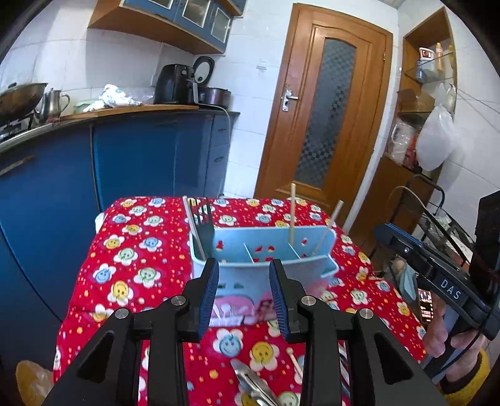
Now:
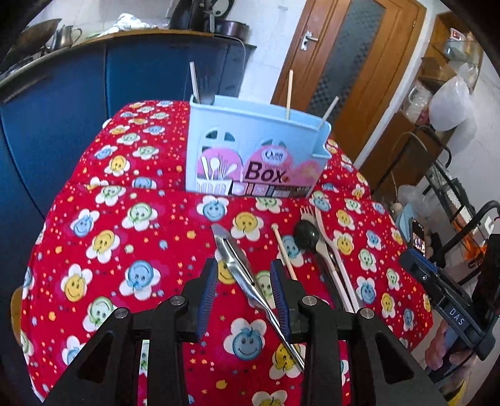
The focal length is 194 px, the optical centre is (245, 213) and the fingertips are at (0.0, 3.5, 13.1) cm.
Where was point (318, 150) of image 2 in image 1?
[327, 269]
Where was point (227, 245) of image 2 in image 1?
[248, 379]
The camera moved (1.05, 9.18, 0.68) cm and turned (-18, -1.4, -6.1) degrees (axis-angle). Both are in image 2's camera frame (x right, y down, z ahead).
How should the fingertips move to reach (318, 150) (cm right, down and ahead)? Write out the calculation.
Same point in image 1: (327, 269)
Lens distortion: too large to triangulate
Depth by eye ≈ 26.6 cm
Right of the camera ≈ 11.0 cm
Down from the camera ≈ -9.5 cm
Offset = (right, down, depth) - fingertips = (11.0, -9.5, 26.6) - (0.0, 3.5, 13.1) = (11.0, -13.0, 13.5) cm
Would closing now pinch that exact spot? no
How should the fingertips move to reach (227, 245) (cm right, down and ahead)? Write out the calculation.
Same point in image 1: (248, 379)
Lens distortion: too large to triangulate
Depth by eye ≈ 19.2 cm
Right of the camera = (x - centre x) * depth / focal length = (227 - 245) * 19.2 / 194 = -1.8 cm
Down from the camera = (y - centre y) * depth / focal length = (245 - 213) * 19.2 / 194 = 3.2 cm
Offset = (right, down, depth) - fingertips = (-1.8, 3.2, 19.2) - (0.0, 3.5, 13.1) = (-1.8, -0.3, 6.1) cm
Would closing now pinch that exact spot? no
